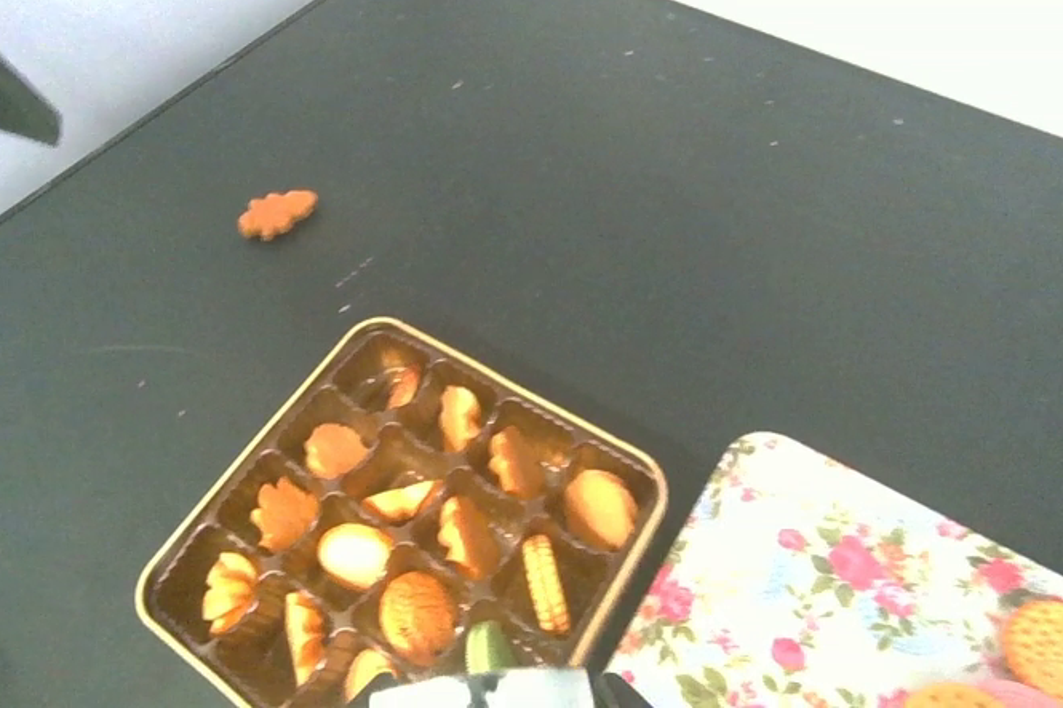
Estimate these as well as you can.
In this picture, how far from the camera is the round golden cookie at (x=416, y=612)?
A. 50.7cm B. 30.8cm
B
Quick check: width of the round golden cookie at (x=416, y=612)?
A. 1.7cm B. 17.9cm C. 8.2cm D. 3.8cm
D
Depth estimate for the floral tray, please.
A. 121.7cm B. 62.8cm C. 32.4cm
C
